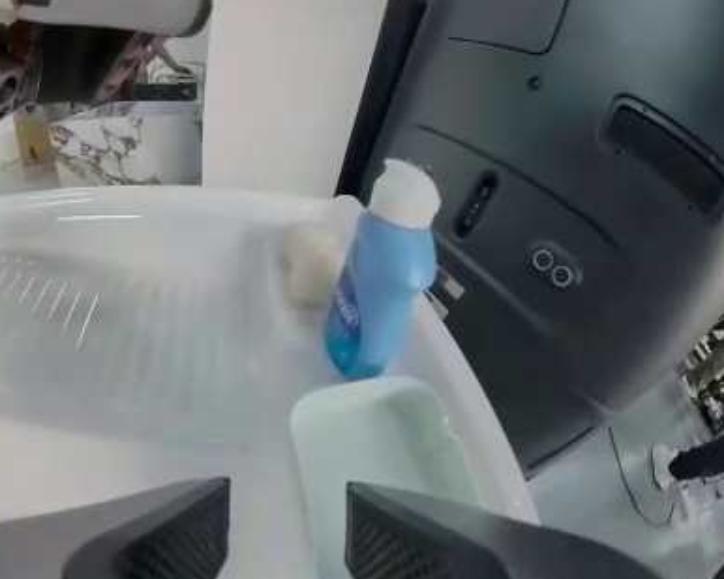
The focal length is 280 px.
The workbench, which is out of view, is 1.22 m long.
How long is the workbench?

The workbench is 1.22 m long.

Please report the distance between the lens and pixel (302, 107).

~0.420 m

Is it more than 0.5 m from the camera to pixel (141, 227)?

no

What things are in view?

Blue bottle, pale green tray, white basin, gripper jaws, dark grey panel

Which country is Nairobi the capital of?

Kenya

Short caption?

Gripper above a white sink

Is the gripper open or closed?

Open

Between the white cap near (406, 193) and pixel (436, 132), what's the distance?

~0.333 m

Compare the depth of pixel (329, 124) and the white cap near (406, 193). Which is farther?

pixel (329, 124)

